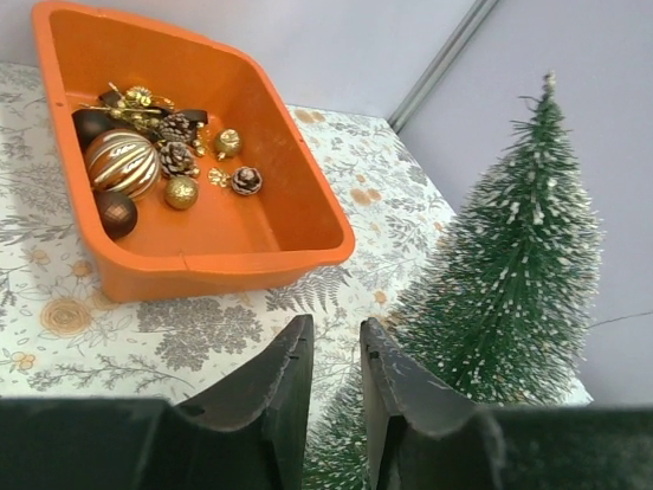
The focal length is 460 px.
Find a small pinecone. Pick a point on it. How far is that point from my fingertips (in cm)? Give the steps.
Where the fingertips would meet: at (335, 324), depth ≈ 14.9 cm
Small pinecone: at (246, 180), depth ≈ 60.5 cm
Ahead = object depth - fingertip depth = 60.5 - 14.9 = 45.6 cm
Right of the fingertips ≈ -12.2 cm
Down from the fingertips ≈ -13.0 cm
Distance = √(ahead² + right² + down²) = √(45.6² + (-12.2)² + (-13.0)²) = 49.0 cm
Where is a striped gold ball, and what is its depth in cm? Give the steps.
Location: (122, 160)
Opposite edges: (116, 190), (130, 130)
Size in the image = √((130 - 116)² + (190 - 130)²) = 62 px
True size ≈ 6.5 cm
Depth = focal length · true size / size in the image = 460 · 6.5 / 62 = 48.2 cm
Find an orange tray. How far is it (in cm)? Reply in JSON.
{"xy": [236, 243], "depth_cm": 56.9}
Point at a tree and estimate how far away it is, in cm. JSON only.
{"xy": [493, 318], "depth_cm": 19.1}
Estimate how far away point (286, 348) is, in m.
0.109
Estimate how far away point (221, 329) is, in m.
0.489
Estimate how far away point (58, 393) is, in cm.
37.3
